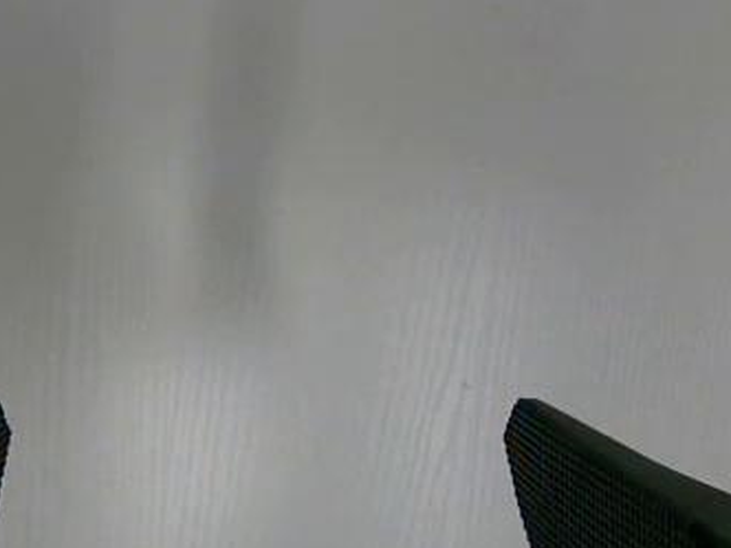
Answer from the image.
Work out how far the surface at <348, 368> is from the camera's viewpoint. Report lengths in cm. Approx. 32.0 cm.
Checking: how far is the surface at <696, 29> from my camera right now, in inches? Approx. 13.6 in.
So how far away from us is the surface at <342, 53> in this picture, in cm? Approx. 30.7 cm.
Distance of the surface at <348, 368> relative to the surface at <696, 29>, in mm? Approx. 184 mm.
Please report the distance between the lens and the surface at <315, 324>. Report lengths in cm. Approx. 31.4 cm.
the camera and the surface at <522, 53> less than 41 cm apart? Yes.
